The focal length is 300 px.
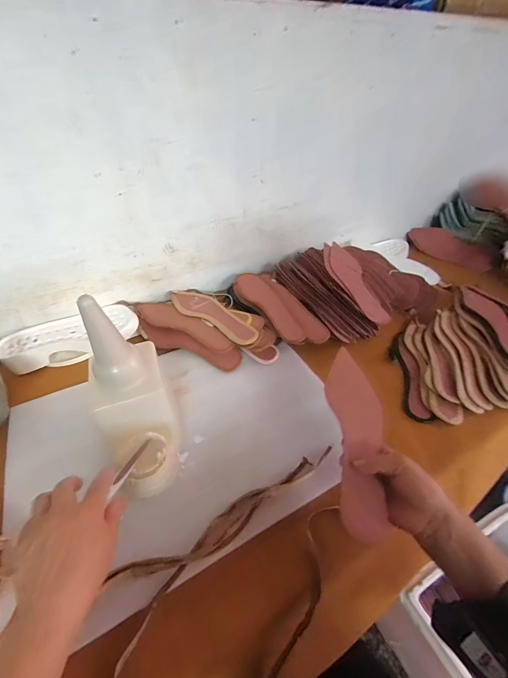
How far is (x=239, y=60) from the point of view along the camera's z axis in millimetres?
517

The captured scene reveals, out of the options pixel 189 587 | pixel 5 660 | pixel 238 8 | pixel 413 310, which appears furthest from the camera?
pixel 413 310

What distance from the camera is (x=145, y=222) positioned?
605 millimetres

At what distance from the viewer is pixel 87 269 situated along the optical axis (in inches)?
23.57

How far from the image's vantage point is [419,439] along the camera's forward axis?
1.571 feet

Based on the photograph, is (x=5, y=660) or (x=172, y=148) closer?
(x=5, y=660)

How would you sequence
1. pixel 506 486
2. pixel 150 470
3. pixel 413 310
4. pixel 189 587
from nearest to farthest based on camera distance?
pixel 189 587
pixel 150 470
pixel 413 310
pixel 506 486

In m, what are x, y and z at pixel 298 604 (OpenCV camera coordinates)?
(0.052, 0.306, 0.343)

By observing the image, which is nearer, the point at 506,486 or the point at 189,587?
the point at 189,587

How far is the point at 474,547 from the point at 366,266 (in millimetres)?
570

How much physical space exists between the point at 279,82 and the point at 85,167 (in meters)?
0.41

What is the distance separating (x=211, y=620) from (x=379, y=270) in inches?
28.08

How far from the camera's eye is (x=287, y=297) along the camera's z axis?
68.8cm

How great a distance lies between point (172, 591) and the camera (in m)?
0.33

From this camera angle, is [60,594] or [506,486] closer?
[60,594]

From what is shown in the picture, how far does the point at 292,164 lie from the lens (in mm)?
686

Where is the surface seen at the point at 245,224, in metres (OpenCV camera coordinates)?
(-0.020, -0.276, 0.718)

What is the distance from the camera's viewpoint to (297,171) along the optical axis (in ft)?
2.27

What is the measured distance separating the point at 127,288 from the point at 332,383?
0.49 metres

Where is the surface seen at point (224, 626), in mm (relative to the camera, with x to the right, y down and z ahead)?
(-33, 319, 330)

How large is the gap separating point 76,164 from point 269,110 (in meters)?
0.39

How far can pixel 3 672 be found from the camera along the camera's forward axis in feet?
0.67

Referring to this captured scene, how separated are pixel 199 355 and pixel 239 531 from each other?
32.0 centimetres
